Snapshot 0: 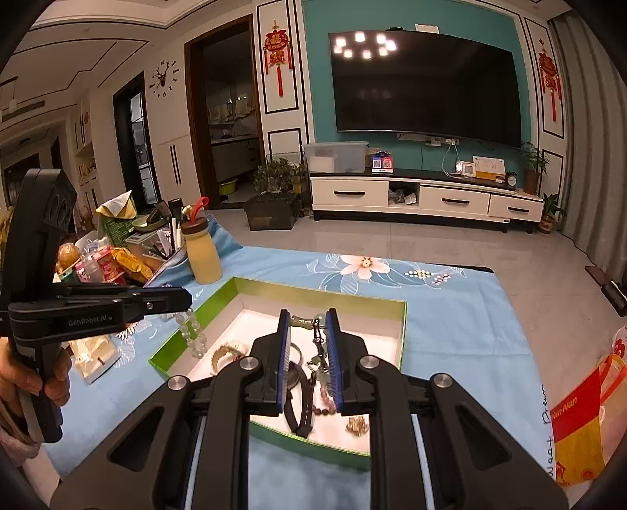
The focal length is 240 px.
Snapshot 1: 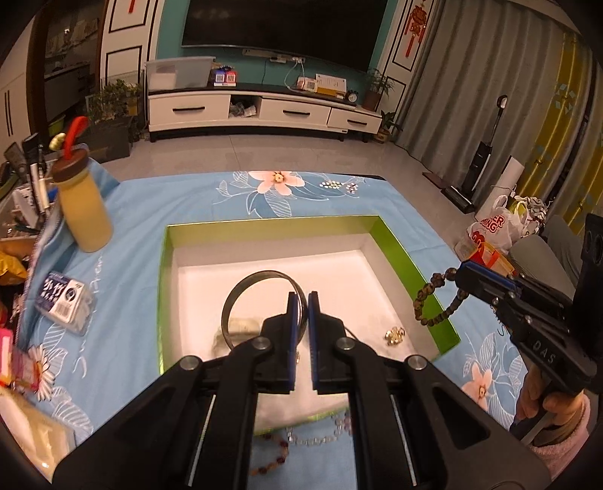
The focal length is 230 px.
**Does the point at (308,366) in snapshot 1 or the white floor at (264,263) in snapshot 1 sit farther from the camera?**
The white floor at (264,263) in snapshot 1

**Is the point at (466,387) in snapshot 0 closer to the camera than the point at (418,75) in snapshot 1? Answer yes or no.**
Yes

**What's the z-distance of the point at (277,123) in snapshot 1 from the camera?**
1.68 m

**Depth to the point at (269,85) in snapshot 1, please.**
1.61 m

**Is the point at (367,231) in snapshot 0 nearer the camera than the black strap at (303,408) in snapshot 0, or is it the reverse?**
The black strap at (303,408) in snapshot 0

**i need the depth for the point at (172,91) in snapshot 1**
1.15 m

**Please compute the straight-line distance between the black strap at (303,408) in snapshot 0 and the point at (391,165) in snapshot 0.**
1.78 m

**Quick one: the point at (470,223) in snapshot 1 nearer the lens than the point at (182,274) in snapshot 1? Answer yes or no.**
No

